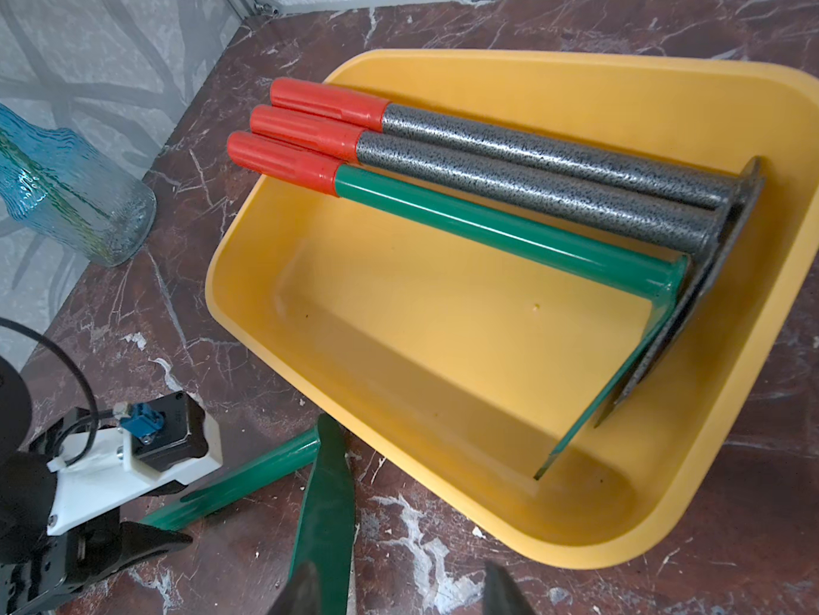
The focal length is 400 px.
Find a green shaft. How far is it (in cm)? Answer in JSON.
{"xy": [630, 271], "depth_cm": 22.8}
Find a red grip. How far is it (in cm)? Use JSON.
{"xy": [332, 102], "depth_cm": 31.3}
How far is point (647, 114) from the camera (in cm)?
24.1
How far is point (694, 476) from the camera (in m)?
0.157
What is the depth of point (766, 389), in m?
0.213
